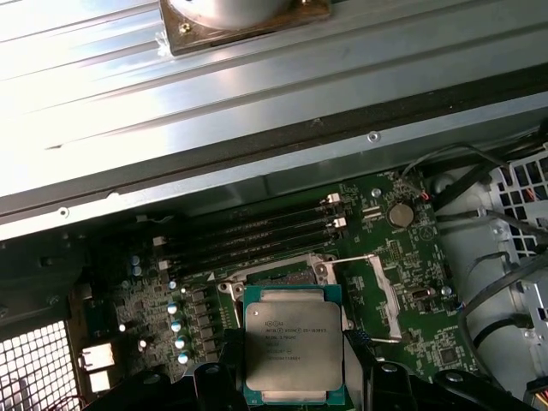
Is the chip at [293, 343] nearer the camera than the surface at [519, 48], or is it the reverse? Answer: The chip at [293, 343]
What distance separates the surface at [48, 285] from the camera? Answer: 215 millimetres
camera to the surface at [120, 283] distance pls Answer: 291 millimetres
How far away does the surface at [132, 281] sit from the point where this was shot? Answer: 291 millimetres
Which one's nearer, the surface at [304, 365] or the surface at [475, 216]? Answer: The surface at [304, 365]
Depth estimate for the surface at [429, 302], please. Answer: 280 millimetres
